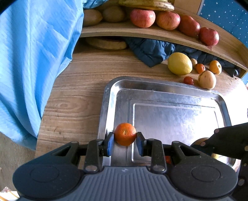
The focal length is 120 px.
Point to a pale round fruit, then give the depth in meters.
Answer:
[207,79], 0.212 meters

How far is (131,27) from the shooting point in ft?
0.767

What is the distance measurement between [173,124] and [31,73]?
265mm

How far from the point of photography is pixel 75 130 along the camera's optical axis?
0.588 ft

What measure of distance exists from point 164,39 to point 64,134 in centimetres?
29.9

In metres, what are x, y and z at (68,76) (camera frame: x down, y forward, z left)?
(-0.073, 0.233, 0.131)

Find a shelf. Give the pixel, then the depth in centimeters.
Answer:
(155, 32), 23.1 centimeters

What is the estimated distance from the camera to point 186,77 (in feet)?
0.767

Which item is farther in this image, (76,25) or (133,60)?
(133,60)

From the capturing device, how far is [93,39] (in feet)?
0.869

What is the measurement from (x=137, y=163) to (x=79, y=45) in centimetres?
33.8

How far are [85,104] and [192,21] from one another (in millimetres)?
344

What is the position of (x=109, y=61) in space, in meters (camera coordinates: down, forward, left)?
(-0.114, 0.262, 0.039)

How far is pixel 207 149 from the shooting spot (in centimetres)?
10.4

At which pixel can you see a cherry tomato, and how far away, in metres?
(188, 80), 0.230 metres

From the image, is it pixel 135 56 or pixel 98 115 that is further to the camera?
pixel 135 56

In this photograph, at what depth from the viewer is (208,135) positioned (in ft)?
0.620

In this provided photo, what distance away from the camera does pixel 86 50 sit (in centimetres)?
27.9

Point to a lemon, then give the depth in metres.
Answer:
(179, 66), 0.222 metres

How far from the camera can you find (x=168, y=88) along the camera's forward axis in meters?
0.222

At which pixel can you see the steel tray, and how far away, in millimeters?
(173, 99), 220 millimeters

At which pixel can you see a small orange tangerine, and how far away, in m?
[125, 134], 0.145 m

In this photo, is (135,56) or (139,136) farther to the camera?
(135,56)
